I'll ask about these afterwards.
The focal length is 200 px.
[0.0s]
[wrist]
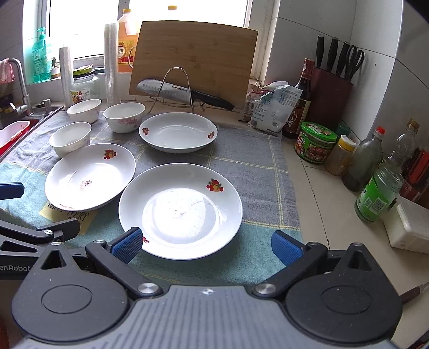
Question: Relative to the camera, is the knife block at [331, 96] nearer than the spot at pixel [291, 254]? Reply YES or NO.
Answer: NO

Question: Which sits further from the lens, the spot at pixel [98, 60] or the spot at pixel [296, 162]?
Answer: the spot at pixel [98, 60]

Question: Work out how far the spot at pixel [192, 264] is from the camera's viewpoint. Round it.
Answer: 10 inches

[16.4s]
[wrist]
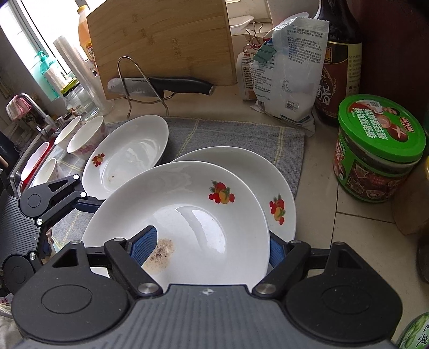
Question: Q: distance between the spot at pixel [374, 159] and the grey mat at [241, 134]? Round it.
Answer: 7 inches

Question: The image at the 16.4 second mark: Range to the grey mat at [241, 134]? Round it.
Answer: 11 inches

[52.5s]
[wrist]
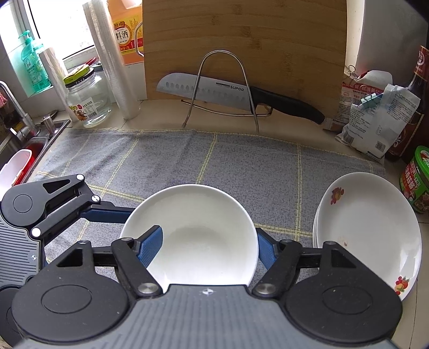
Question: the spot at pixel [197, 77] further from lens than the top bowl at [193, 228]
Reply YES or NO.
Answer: YES

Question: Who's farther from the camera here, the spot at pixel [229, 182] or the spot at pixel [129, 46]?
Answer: the spot at pixel [129, 46]

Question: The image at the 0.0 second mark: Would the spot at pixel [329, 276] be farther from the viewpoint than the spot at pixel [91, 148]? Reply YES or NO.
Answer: NO

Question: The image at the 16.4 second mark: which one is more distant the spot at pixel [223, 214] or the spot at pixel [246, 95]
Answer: the spot at pixel [246, 95]

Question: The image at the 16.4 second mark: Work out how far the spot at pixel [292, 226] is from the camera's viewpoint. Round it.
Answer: 6 inches

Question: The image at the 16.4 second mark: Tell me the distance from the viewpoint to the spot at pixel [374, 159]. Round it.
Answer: 5 inches

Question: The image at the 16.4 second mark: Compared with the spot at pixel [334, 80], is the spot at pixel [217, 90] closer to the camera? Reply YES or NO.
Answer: NO

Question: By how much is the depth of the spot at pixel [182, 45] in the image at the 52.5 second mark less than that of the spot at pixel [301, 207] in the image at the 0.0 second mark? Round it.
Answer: 3 inches

